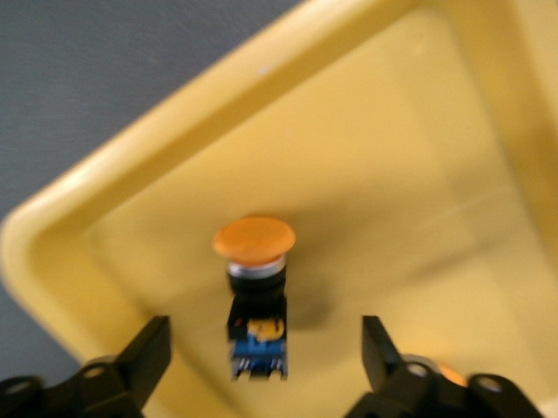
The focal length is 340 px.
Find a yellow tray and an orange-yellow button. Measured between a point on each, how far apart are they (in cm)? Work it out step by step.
Yellow tray: at (388, 126), depth ≈ 16.5 cm
Orange-yellow button: at (250, 241), depth ≈ 15.4 cm
Gap across the image ≈ 8.7 cm
Depth gap = 16.5 − 15.4 = 1.1 cm
Distance = √(gap across the image² + depth gap²) = √(8.7² + 1.1²) = 8.8 cm
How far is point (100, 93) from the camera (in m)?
0.164
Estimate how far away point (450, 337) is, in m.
0.206
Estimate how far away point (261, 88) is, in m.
0.142
